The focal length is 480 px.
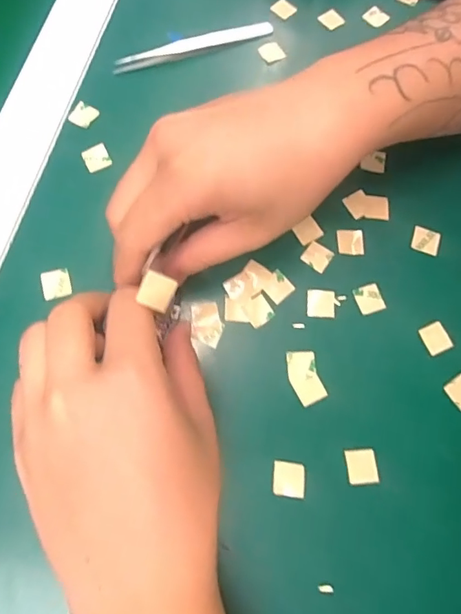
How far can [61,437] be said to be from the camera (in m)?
0.187

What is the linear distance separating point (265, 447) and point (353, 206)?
0.504ft

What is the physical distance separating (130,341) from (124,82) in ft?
0.667

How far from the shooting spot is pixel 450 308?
29.8cm

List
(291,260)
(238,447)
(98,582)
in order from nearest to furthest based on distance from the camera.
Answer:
(98,582)
(238,447)
(291,260)

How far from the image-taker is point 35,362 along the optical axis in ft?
0.682

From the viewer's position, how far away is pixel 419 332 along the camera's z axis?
0.958 feet

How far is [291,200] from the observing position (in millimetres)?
220

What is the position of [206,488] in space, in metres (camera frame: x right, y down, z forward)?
(-0.010, 0.072, 0.204)

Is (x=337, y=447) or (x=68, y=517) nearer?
(x=68, y=517)

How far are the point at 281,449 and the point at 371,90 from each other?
185mm

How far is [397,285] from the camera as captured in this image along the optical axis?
0.974 feet

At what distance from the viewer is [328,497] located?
264 mm

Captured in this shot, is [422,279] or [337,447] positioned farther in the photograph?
[422,279]

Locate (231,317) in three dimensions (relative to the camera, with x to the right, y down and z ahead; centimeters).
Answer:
(0.0, 0.5, 28.1)

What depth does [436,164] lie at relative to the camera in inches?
12.37

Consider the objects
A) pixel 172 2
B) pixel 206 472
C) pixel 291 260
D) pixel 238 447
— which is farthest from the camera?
pixel 172 2

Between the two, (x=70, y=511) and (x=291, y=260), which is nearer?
(x=70, y=511)

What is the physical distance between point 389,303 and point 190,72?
0.201 m

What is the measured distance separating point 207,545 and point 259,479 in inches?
2.62

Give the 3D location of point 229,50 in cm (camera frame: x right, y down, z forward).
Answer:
(0.0, -18.0, 32.3)

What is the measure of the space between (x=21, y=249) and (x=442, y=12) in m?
0.268

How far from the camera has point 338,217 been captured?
30.3 cm
